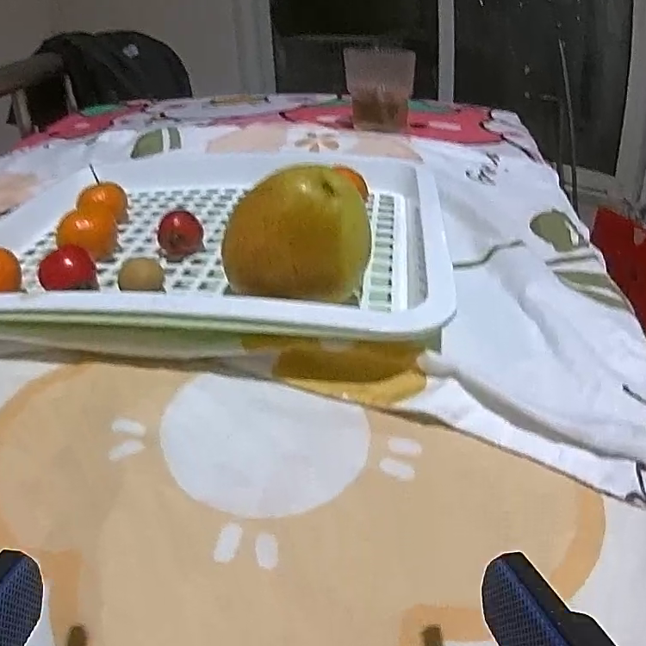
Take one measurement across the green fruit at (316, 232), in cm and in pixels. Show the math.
Real size ≈ 6.4 cm
Edge pixels: (227, 225), (370, 237)
Size in pixels = sqrt((370 - 227)^2 + (237 - 225)^2) = 144 px
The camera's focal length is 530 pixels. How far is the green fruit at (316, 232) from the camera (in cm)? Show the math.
Distance = focal length * real size / size in pixels = 530 * 6.4 / 144 = 23.6 cm
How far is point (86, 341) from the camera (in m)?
0.254
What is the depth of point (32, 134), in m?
0.853
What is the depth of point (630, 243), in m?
1.316
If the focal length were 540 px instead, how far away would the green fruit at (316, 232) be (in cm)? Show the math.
Distance = focal length * real size / size in pixels = 540 * 6.4 / 144 = 24.0 cm
